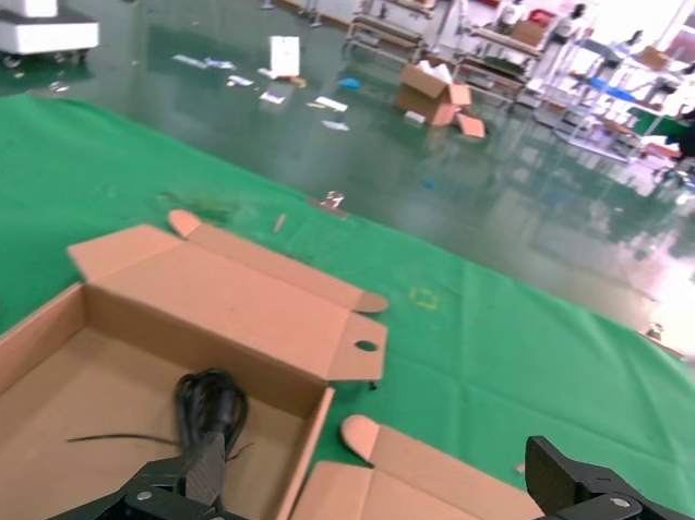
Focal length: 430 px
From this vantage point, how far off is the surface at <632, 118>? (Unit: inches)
Approx. 216.2 inches
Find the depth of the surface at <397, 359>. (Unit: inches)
Approx. 19.5 inches
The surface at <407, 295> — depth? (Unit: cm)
Approx. 60.1 centimetres
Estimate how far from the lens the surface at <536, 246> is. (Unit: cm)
Approx. 282.2 centimetres
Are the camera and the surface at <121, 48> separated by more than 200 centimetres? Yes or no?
Yes
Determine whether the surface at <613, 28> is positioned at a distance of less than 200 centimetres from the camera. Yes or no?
No
